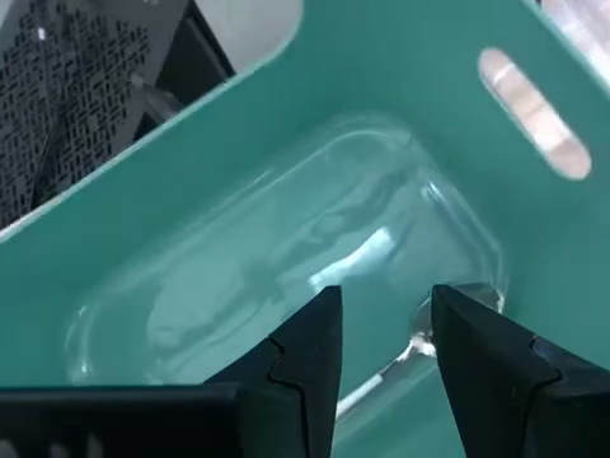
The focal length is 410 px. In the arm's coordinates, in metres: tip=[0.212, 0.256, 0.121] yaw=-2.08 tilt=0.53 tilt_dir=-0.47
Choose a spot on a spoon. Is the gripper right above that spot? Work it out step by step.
Spoon: pixel (420, 347)
Where the gripper would land: (373, 308)
Error right in the image ≈ 0.025 m
Error up in the image ≈ -0.022 m
Image right, in the arm's axes = (cos(yaw), sin(yaw)) = (cos(-2.08), sin(-2.08)) = (-0.487, -0.873)
Image up, in the arm's axes = (-sin(yaw), cos(yaw)) = (0.873, -0.487)
Move = error right * image right + error up * image up = 0.025 * (-0.487, -0.873) + (-0.022) * (0.873, -0.487) = (-0.031, -0.011) m
Target = tip + move = (0.212, 0.256) + (-0.031, -0.011) = (0.181, 0.245) m
Distance to move = sqrt((-0.031)^2 + (-0.011)^2) = 0.033 m
Lined up (within 0.02 m)? 0.033 >= 0.02, so no
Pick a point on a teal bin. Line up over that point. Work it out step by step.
Teal bin: pixel (352, 173)
Where the gripper would land: (373, 308)
Error right in the image ≈ -0.012 m
Error up in the image ≈ 0.077 m
Image right, in the arm's axes = (cos(yaw), sin(yaw)) = (cos(-2.08), sin(-2.08)) = (-0.487, -0.873)
Image up, in the arm's axes = (-sin(yaw), cos(yaw)) = (0.873, -0.487)
Move = error right * image right + error up * image up = -0.012 * (-0.487, -0.873) + 0.077 * (0.873, -0.487) = (0.073, -0.027) m
Target = tip + move = (0.212, 0.256) + (0.073, -0.027) = (0.285, 0.229) m
Distance to move = sqrt(0.073^2 + (-0.027)^2) = 0.078 m
Already lined up (within 0.02 m)? 0.078 >= 0.02, so no
